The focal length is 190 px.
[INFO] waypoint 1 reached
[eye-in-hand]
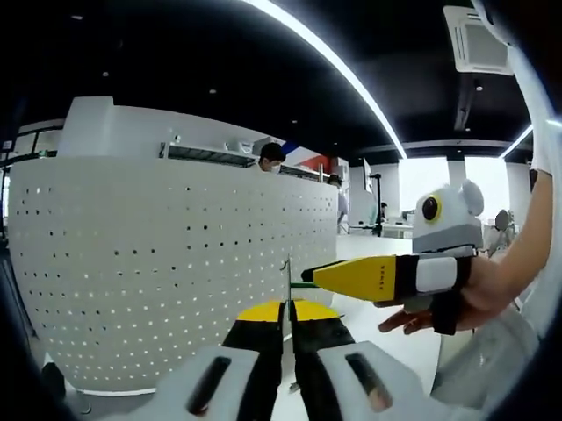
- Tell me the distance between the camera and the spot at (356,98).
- Approximately 2.46 m.
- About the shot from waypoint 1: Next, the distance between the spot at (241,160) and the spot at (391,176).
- Approximately 4.43 m.
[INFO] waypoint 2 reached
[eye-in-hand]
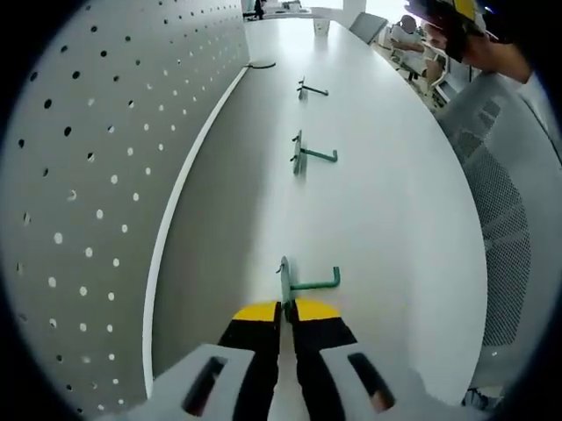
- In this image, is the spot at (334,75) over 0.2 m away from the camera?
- Yes.
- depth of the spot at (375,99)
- Approximately 0.22 m.
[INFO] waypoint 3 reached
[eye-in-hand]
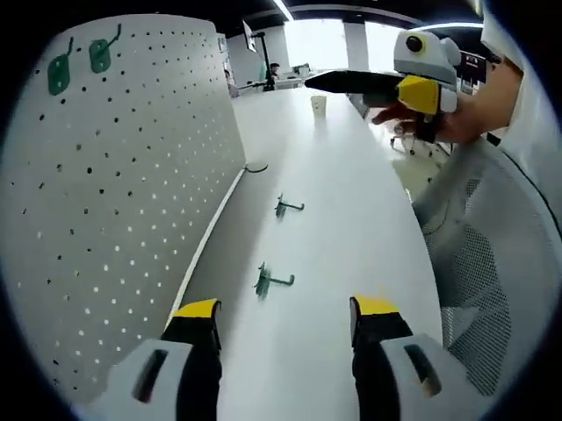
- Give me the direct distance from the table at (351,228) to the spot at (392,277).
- Approximately 0.10 m.
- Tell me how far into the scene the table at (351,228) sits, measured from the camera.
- Approximately 0.27 m.
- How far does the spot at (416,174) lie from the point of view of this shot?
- Approximately 1.52 m.
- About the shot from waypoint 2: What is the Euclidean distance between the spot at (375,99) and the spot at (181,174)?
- Approximately 0.29 m.
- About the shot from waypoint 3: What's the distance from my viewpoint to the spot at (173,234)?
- Approximately 0.22 m.
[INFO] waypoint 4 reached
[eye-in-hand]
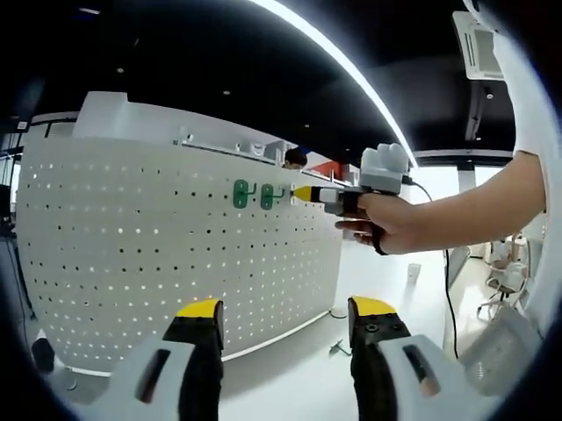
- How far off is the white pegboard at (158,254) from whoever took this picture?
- Approximately 0.20 m.
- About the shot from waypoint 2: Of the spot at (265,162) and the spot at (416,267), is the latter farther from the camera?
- No.
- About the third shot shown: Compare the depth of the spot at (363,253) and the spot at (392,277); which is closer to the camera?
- The spot at (392,277).
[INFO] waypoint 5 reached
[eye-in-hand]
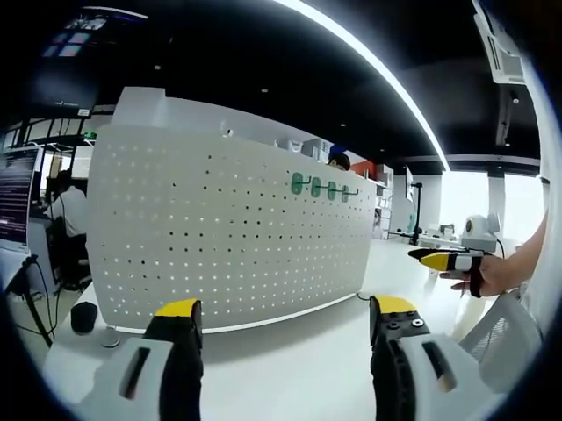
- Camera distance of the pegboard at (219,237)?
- Approximately 0.30 m.
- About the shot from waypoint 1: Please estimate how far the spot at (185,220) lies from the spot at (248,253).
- Approximately 0.12 m.
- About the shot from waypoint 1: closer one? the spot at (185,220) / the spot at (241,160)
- The spot at (185,220).
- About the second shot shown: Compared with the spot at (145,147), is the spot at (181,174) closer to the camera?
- No.
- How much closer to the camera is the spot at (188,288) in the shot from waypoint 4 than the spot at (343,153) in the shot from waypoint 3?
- 0.21 m.
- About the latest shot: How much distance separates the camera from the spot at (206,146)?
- Approximately 0.27 m.
